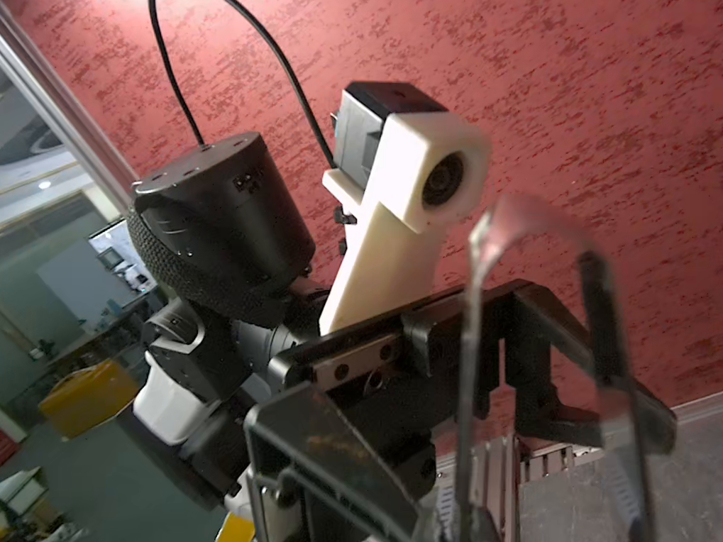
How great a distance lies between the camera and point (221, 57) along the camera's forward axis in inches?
24.45

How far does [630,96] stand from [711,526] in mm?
447

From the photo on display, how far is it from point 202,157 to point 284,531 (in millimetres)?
157

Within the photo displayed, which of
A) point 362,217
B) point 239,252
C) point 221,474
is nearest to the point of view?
point 362,217

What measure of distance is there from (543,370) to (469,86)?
41.8cm

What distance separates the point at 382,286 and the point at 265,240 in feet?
0.222

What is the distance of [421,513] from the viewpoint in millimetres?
117

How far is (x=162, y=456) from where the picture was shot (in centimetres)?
46.8

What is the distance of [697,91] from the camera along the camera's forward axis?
1.533 feet

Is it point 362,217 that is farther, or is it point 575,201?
point 575,201

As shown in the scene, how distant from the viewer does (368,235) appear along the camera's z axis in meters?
0.166

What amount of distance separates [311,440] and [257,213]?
0.117m

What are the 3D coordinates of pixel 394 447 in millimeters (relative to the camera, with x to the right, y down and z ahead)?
(15, 65, 191)

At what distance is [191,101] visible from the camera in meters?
0.658

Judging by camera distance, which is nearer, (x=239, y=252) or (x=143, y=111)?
(x=239, y=252)

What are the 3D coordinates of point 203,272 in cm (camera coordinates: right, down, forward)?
(-6.9, 0.1, 23.4)

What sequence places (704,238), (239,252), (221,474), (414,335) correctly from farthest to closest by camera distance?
(704,238) → (221,474) → (239,252) → (414,335)

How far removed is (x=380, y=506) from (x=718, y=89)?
567mm

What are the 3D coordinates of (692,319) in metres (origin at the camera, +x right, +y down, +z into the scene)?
(0.447, 0.061, 0.577)

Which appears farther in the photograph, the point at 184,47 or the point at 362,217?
the point at 184,47

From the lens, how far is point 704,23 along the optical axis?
0.441 metres

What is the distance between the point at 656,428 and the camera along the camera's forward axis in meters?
0.154

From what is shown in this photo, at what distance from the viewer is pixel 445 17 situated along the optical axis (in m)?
0.520
